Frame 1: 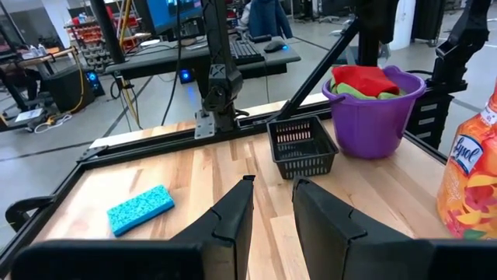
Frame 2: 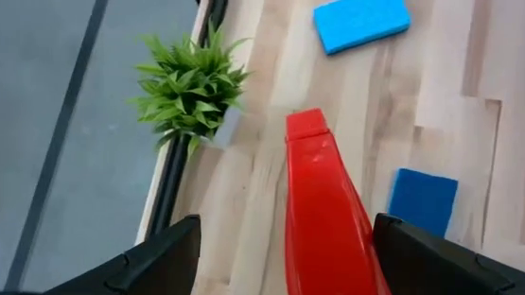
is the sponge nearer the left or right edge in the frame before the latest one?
Left.
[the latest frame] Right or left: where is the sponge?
Right.
